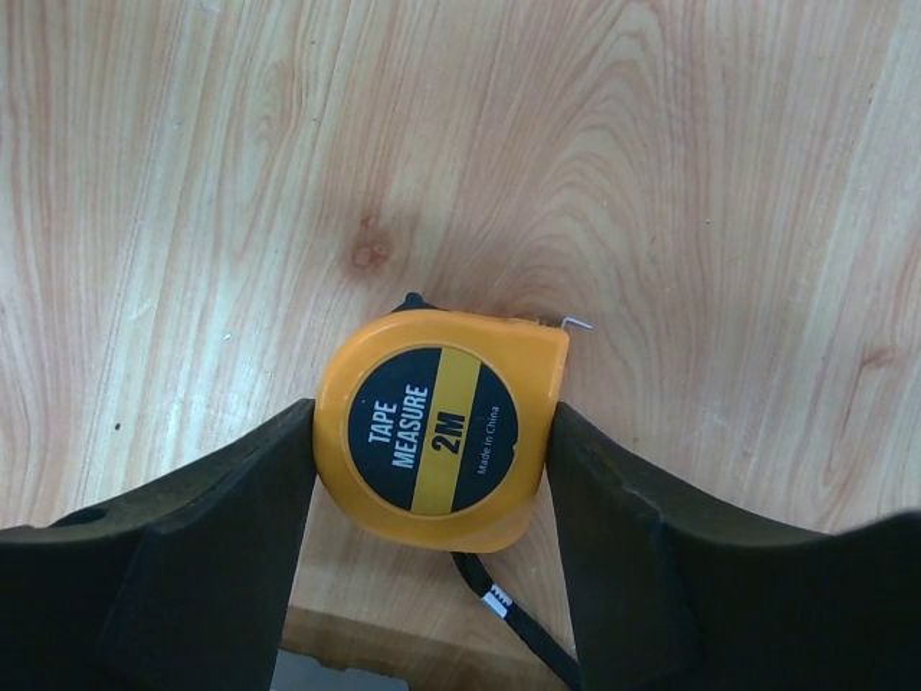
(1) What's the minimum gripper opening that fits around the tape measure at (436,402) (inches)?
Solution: Best guess: 2.1 in.
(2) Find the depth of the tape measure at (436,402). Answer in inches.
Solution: I'd estimate 5.1 in.
